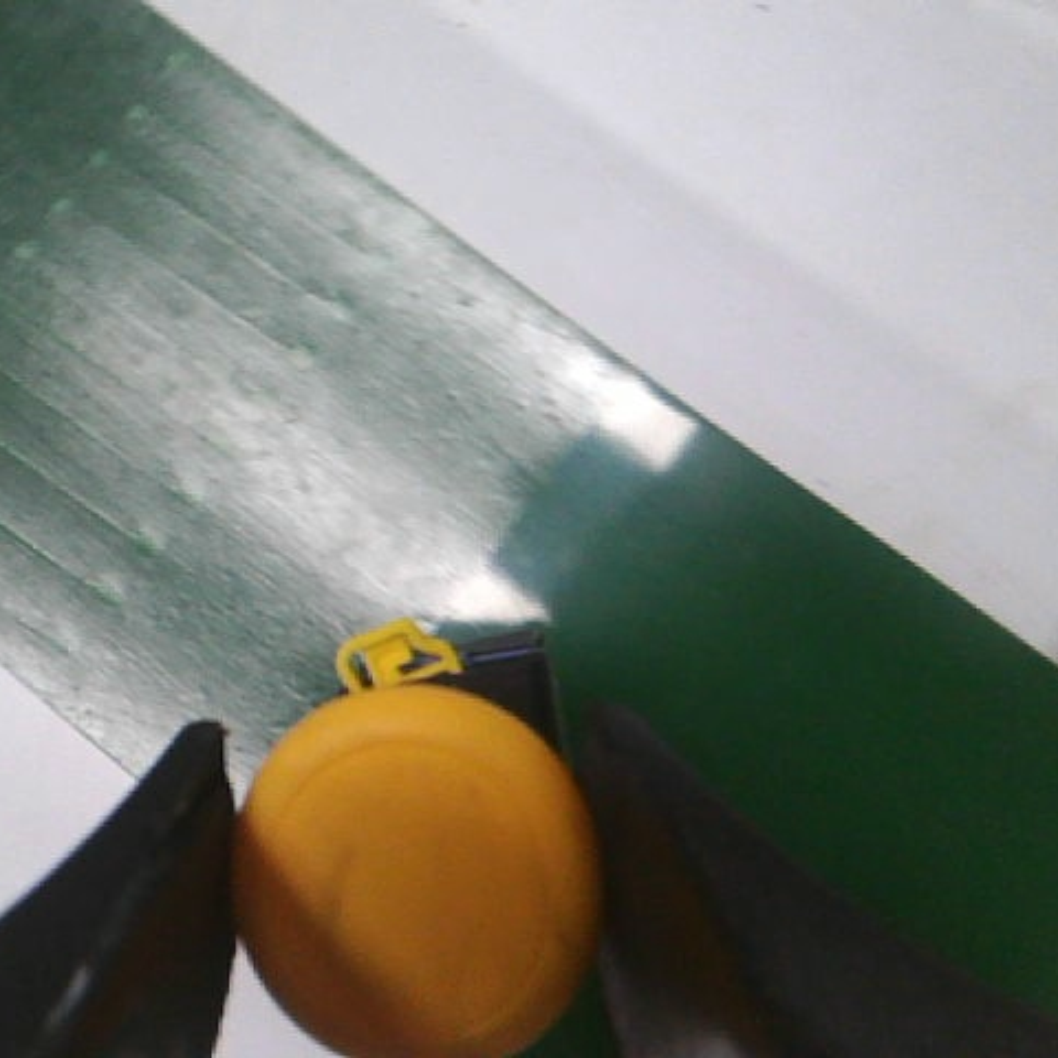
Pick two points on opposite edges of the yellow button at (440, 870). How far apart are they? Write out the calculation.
Real size ≈ 3.3 cm
Endpoints: (234, 870), (598, 870)
Size in the image = 598 - 234 = 364 px
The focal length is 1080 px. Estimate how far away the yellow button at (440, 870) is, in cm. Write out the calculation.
Depth = focal length × real size / size in the image = 1080 × 3.3 / 364 = 9.8 cm
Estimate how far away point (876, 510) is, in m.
0.316
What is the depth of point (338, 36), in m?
0.349
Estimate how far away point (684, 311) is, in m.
0.329
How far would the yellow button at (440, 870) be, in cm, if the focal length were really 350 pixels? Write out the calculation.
Depth = focal length × real size / size in the image = 350 × 3.3 / 364 = 3.2 cm
